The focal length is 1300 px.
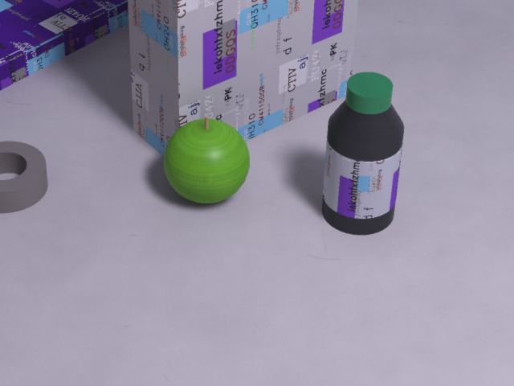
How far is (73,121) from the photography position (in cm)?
98.7

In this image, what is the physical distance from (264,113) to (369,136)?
0.473ft

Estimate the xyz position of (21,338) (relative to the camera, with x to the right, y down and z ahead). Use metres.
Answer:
(-0.147, 0.091, 0.808)

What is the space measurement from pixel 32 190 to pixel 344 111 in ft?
0.741

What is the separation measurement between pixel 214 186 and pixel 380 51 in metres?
0.257

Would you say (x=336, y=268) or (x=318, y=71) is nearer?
(x=336, y=268)

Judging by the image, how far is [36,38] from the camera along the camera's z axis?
103.5cm

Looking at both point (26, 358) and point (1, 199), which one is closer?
point (26, 358)

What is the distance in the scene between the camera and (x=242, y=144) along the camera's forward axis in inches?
35.23

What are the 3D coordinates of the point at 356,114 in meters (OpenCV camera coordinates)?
(0.065, -0.051, 0.844)

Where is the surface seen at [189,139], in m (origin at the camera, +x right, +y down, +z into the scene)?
(-0.046, -0.036, 0.885)

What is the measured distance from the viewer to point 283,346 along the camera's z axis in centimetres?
80.8

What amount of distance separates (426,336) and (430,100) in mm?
261

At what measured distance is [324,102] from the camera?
100.8 cm

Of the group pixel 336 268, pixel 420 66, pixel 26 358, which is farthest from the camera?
pixel 420 66

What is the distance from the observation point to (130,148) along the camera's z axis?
96.3 centimetres

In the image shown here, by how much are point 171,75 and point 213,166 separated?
0.238ft

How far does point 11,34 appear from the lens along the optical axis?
1.038 metres

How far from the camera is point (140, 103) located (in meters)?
0.951

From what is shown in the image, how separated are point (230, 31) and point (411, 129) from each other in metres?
0.175

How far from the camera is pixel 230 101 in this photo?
93.8cm

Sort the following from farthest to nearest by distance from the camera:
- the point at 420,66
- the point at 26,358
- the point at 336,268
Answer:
1. the point at 420,66
2. the point at 336,268
3. the point at 26,358

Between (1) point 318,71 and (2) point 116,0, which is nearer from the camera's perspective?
(1) point 318,71
